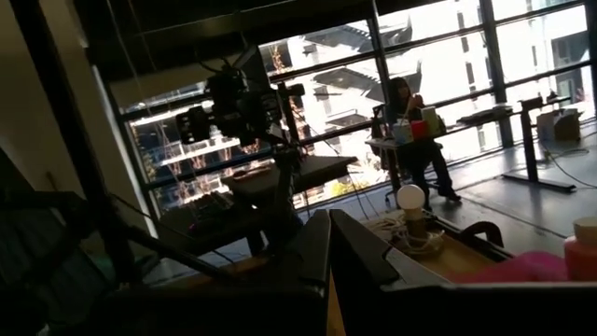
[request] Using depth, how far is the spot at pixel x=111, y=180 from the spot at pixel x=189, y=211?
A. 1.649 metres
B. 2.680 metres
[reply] B. 2.680 metres
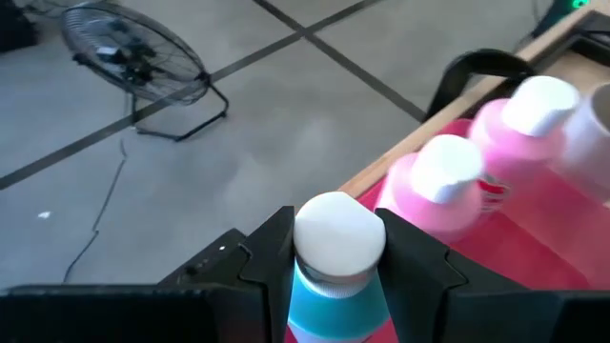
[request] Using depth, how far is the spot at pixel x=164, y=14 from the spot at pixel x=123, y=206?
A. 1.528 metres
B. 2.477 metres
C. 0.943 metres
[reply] A. 1.528 metres
